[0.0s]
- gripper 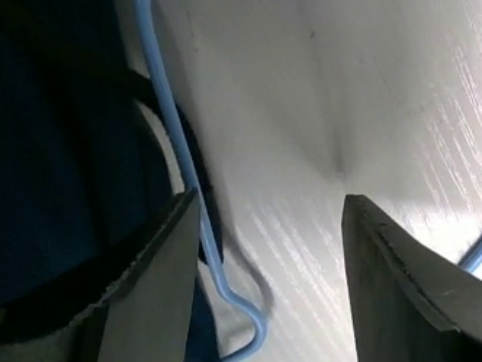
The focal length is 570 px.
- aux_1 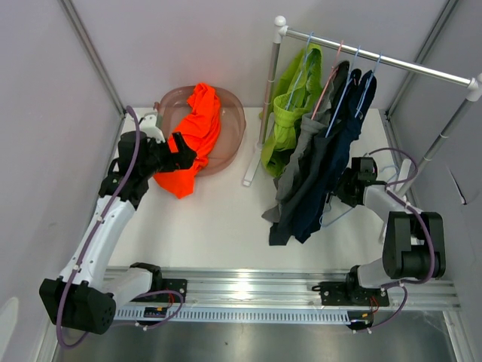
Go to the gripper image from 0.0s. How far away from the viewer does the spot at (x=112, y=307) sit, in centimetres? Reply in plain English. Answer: Approximately 7.8 centimeters.
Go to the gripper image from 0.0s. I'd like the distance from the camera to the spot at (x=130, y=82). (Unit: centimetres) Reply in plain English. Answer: I'd say 16.6 centimeters.
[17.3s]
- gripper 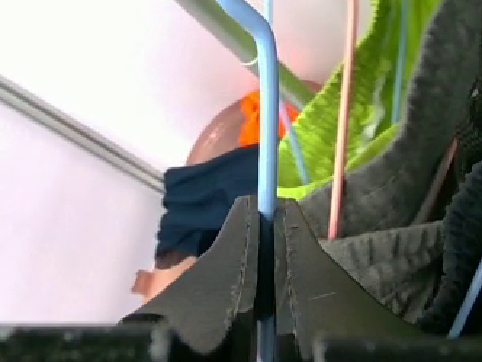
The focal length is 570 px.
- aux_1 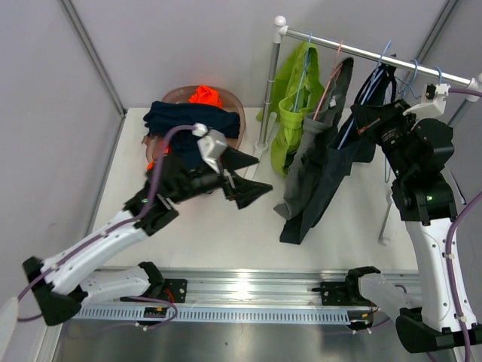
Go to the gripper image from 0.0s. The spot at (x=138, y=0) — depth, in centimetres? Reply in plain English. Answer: Around 15.5 centimeters.
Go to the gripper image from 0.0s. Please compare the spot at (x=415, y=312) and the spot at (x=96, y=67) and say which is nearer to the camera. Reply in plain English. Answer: The nearer one is the spot at (x=415, y=312).
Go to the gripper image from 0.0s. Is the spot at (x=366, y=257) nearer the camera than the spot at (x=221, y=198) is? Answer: yes
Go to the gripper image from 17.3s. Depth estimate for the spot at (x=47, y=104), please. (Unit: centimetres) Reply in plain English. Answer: 88.6 centimeters, roughly.
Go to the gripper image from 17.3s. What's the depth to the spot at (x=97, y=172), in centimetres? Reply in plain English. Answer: That's 101.2 centimeters.
